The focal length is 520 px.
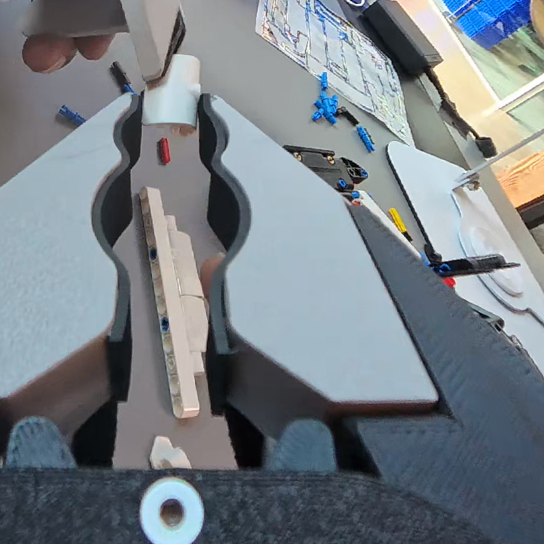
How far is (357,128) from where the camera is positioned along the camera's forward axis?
1.502ft

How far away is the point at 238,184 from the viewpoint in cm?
9.9

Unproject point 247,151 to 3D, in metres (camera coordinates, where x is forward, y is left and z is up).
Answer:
(0.107, 0.005, 0.026)

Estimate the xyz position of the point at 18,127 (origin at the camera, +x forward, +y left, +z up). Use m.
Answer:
(0.212, 0.114, 0.064)

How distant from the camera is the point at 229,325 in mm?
76

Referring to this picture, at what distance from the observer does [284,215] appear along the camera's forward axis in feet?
0.307

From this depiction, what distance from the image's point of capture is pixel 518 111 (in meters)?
4.361

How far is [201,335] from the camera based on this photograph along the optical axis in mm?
236

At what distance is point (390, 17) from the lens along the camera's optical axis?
24.07 inches

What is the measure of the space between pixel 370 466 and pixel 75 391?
36 millimetres

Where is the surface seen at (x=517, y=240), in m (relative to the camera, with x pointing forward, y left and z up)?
(0.592, -0.240, 0.043)

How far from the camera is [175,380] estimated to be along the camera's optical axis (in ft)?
0.720

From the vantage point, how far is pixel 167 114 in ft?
0.446
